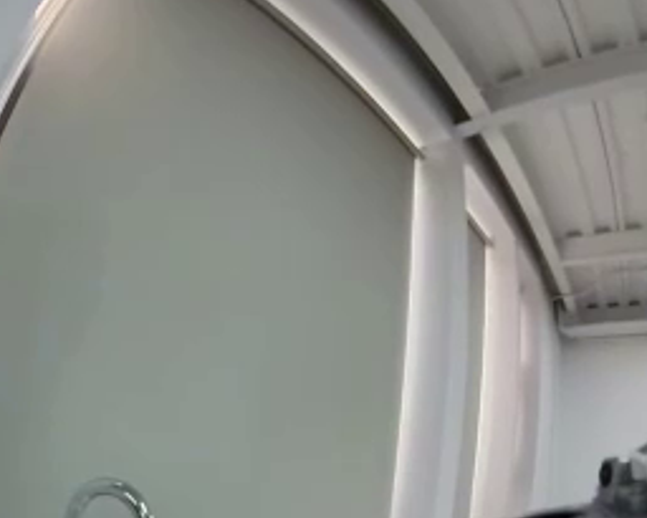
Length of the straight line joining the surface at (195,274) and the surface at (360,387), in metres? 0.72 metres
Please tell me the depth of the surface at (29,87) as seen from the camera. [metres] 0.67 metres
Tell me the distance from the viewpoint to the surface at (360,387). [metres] 1.27 metres
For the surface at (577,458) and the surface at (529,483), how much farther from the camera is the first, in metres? 0.69 metres
